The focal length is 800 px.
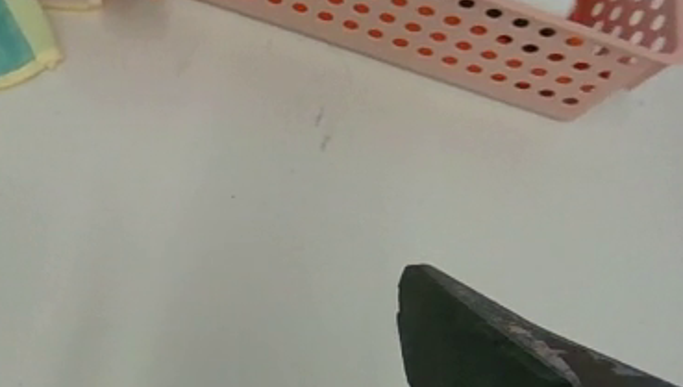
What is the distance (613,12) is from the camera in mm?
503

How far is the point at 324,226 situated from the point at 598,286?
155 millimetres

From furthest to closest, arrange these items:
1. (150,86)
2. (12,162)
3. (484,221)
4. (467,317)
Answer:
(484,221)
(150,86)
(12,162)
(467,317)

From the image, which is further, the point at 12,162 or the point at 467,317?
the point at 12,162

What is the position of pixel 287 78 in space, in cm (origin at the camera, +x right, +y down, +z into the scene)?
(-3.1, -6.4, 44.9)

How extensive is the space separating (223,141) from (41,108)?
0.314 feet

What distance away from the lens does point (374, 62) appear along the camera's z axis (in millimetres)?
475

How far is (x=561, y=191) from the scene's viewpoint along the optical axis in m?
0.48

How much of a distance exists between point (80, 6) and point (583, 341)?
32.0 centimetres

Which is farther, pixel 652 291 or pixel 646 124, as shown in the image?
pixel 646 124

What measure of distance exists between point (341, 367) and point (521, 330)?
0.935 feet

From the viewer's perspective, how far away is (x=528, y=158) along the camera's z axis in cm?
48.5

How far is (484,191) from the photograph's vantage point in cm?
46.5

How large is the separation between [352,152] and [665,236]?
188mm

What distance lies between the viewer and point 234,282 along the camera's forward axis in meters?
0.39

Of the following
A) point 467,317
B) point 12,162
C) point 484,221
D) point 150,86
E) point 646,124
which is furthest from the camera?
point 646,124

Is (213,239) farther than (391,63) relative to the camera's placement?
No

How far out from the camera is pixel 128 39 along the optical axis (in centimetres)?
42.1

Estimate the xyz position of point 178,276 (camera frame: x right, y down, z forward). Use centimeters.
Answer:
(-7.9, 4.0, 37.9)

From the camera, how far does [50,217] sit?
0.37 m

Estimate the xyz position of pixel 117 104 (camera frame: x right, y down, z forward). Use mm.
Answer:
(-117, -46, 403)

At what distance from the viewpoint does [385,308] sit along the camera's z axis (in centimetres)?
41.3

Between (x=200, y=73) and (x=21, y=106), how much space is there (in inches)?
3.90
